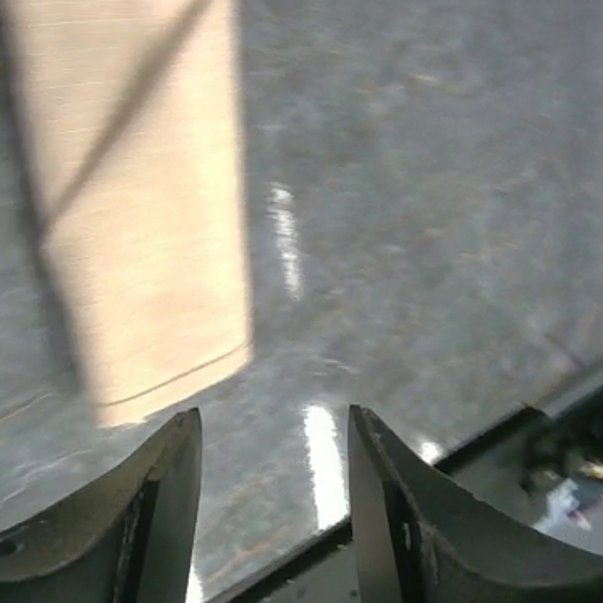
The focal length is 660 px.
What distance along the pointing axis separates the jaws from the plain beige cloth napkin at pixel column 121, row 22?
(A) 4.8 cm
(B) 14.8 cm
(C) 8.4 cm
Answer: B
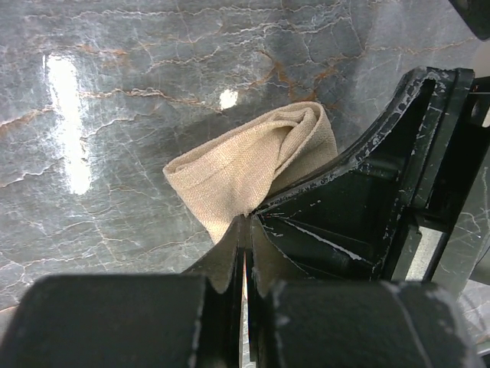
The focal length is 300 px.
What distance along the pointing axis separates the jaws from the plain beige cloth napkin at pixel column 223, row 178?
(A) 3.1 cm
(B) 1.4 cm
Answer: B
